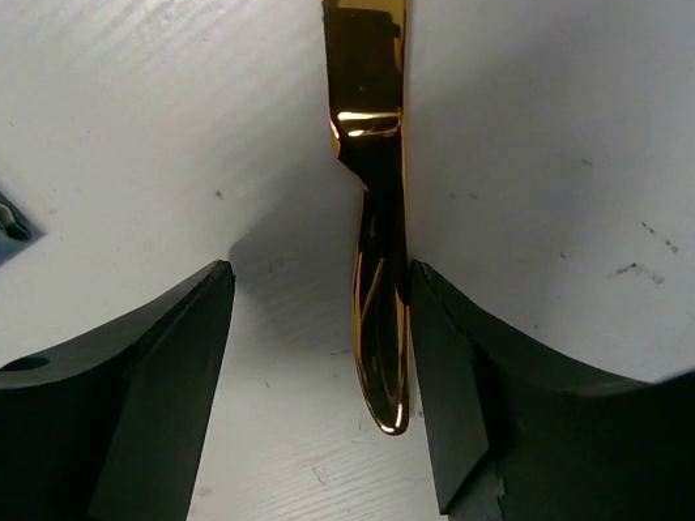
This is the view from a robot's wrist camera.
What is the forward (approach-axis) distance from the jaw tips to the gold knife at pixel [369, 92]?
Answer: 1.6 cm
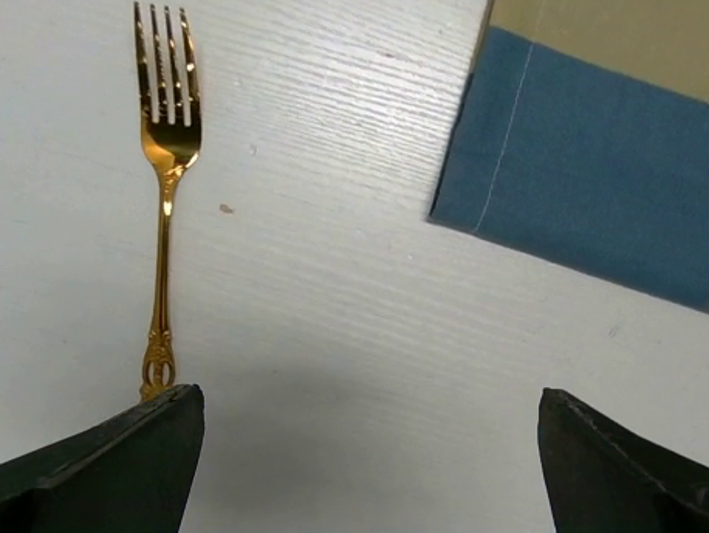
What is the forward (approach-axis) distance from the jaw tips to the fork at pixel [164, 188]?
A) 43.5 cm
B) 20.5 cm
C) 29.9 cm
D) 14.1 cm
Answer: D)
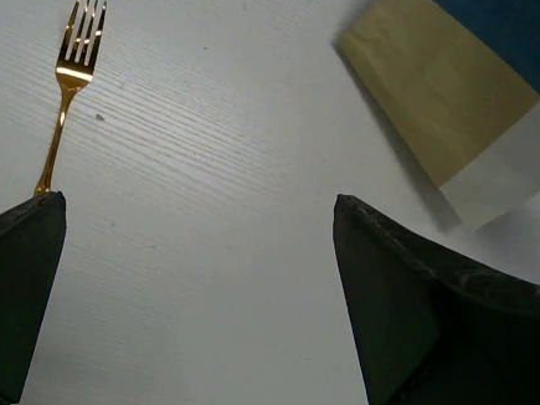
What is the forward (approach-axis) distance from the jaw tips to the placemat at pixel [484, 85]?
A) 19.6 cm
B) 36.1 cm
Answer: A)
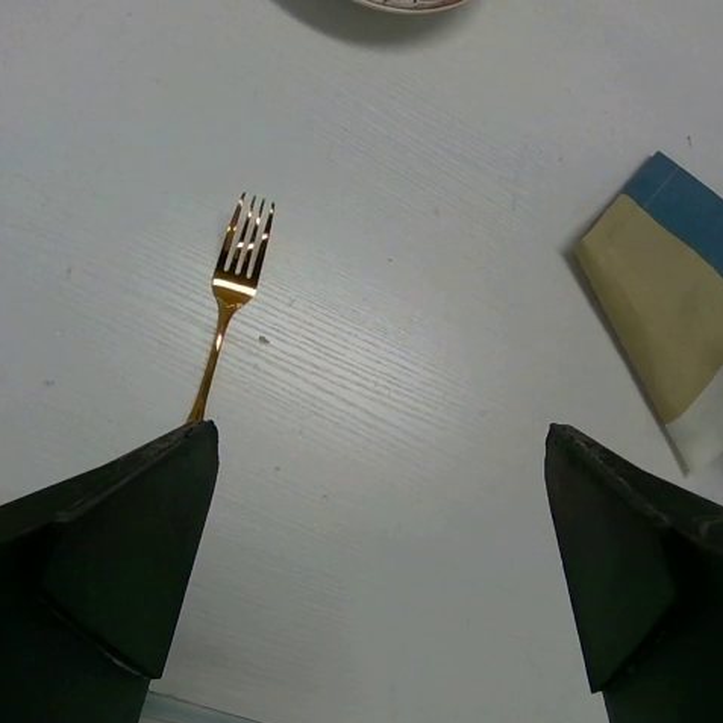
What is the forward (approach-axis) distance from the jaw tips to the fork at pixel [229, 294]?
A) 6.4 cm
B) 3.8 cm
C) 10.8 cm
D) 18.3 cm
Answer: D)
